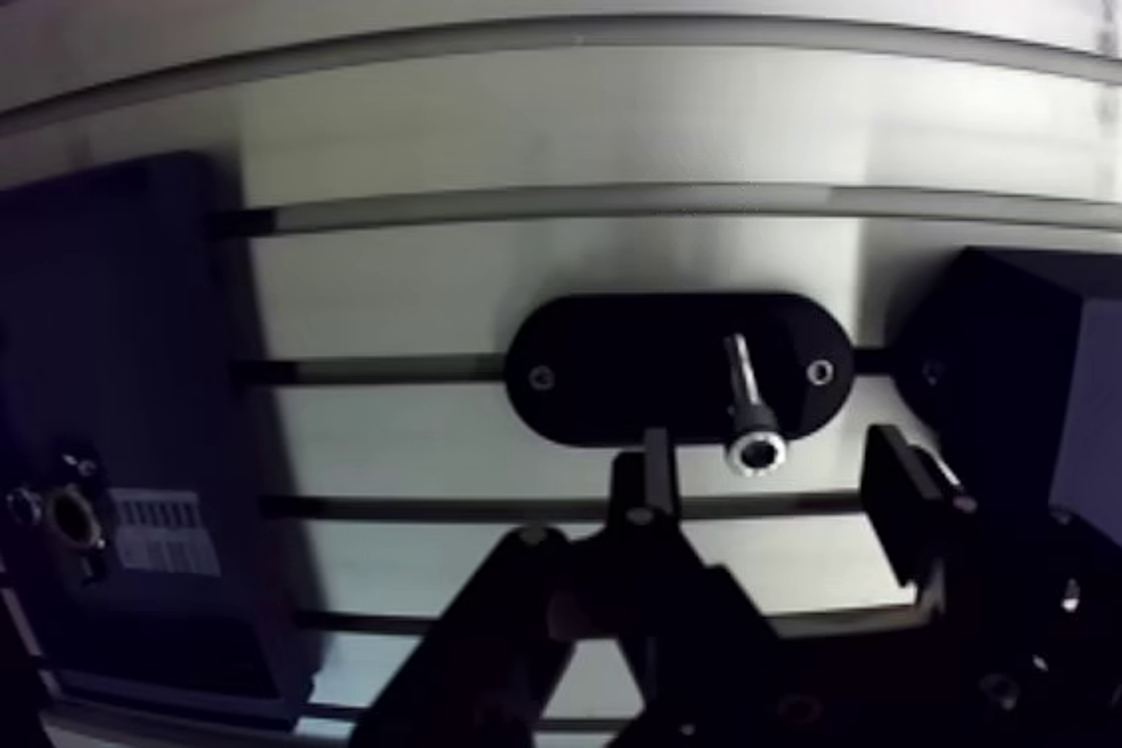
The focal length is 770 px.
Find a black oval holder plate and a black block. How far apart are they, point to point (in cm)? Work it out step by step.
Black oval holder plate: at (617, 373), depth ≈ 21.9 cm
Black block: at (1081, 357), depth ≈ 15.9 cm
Gap in the image plane ≈ 11.1 cm
Depth gap = 21.9 - 15.9 = 6.0 cm
Straight-line distance = √(gap in the image plane² + depth gap²) = √(11.1² + 6.0²) = 12.6 cm
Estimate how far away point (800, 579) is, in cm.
26.0
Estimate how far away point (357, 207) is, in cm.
22.1
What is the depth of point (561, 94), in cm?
20.5
